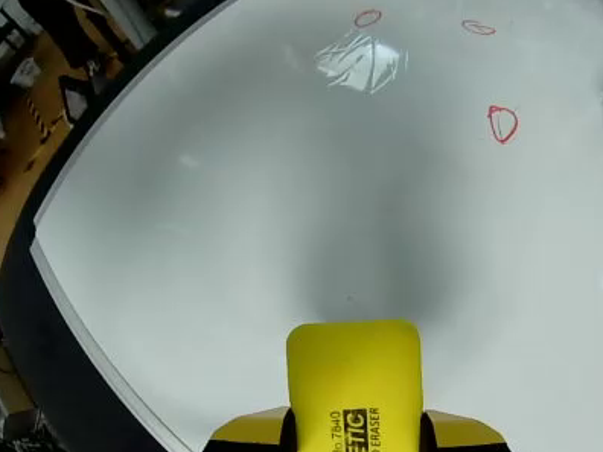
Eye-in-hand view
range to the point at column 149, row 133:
0.255m.
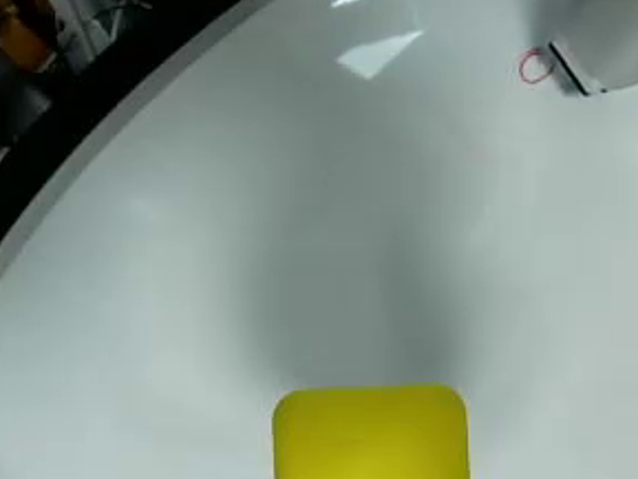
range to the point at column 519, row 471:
0.171m.
